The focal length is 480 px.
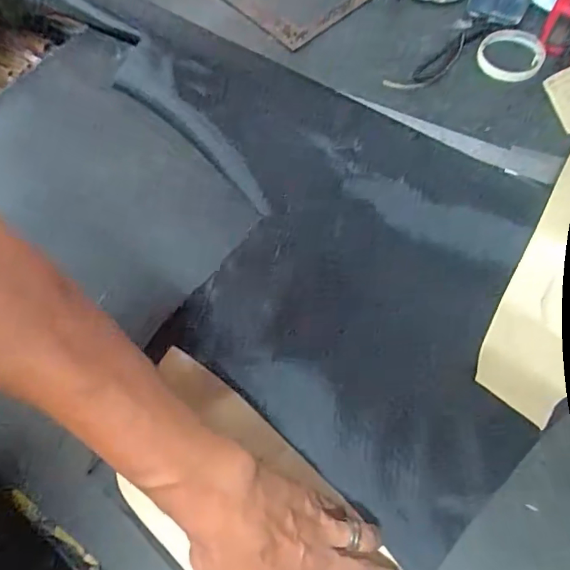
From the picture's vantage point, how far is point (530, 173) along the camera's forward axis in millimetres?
573

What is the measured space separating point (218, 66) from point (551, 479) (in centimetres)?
58.7

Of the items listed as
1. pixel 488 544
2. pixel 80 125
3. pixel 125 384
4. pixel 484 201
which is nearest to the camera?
pixel 125 384

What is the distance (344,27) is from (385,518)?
64.3cm

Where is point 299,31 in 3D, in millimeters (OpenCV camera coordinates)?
(20, -367, 701)

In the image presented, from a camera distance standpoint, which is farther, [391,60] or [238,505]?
[391,60]

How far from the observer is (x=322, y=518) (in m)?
0.349

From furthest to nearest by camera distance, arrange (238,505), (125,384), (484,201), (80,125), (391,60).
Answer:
(391,60) > (80,125) > (484,201) > (238,505) > (125,384)

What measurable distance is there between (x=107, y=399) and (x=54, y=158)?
423 mm

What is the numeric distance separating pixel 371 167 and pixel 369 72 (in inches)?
7.24

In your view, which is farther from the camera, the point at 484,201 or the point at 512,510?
the point at 484,201

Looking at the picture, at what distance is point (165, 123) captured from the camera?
0.603m

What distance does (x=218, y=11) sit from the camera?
0.724m

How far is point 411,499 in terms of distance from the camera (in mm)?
424

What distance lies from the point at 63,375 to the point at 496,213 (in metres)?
0.455

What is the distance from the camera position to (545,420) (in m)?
0.417

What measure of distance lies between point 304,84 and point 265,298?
0.282m

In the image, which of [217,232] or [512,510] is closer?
[512,510]

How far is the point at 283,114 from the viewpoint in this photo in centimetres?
58.7

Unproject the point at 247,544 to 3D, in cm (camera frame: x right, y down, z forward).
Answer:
(-2.3, 15.7, 29.3)

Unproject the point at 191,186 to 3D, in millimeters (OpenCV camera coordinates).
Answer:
(-110, -115, 567)

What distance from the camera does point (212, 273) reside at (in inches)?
20.50

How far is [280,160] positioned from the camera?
1.840ft
